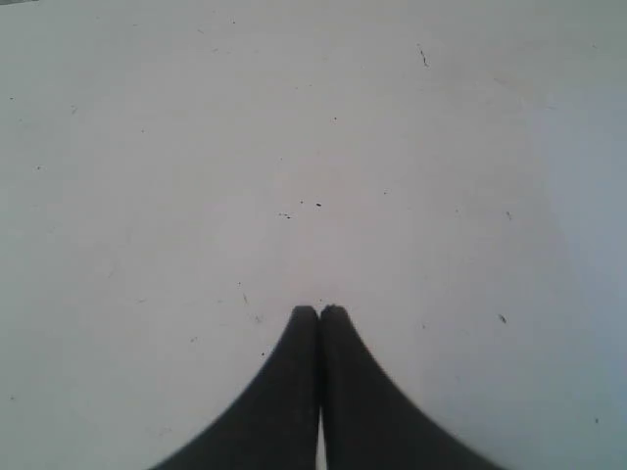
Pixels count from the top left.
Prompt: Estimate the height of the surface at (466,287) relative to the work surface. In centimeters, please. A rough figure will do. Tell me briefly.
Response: The surface at (466,287) is 0 centimeters above the work surface.

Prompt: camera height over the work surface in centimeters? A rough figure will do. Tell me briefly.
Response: The lens's height over the work surface is 21 centimeters.

